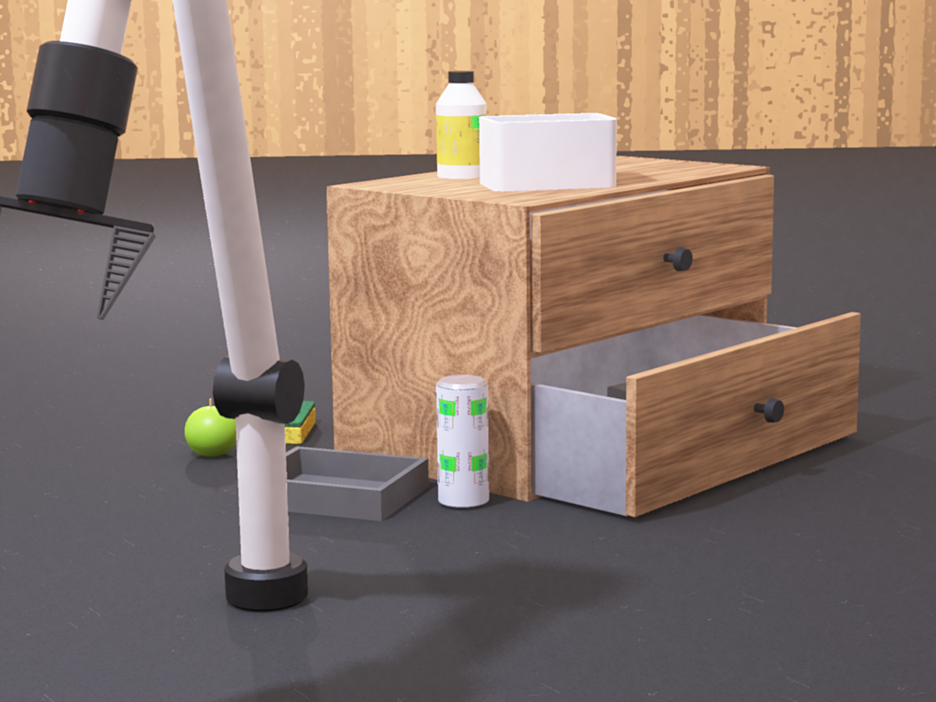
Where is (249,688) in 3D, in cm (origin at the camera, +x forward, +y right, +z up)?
(140.7, -17.2, -26.5)

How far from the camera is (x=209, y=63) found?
1.430 m

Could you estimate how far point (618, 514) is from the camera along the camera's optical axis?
1842 millimetres

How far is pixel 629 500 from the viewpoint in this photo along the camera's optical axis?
1809 mm

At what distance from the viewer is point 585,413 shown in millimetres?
1831

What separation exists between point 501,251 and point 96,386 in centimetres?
81.3

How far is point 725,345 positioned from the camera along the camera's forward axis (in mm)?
2218

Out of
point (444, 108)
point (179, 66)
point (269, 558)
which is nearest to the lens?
point (269, 558)

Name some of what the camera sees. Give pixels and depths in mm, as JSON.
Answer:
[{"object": "can", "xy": [462, 441], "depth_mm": 1844}, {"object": "bottle", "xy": [459, 127], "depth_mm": 2068}]

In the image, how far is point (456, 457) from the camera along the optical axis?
1848mm

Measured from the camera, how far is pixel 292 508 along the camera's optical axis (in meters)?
1.863

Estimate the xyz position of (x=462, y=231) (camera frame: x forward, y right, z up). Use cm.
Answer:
(188.9, -0.5, 12.6)

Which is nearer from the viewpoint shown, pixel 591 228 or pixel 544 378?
pixel 591 228

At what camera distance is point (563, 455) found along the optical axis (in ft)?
6.103

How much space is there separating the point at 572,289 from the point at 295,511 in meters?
0.371

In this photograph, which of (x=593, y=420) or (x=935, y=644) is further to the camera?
(x=593, y=420)

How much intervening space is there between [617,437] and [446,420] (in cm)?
17.7

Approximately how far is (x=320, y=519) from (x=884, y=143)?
401.7cm
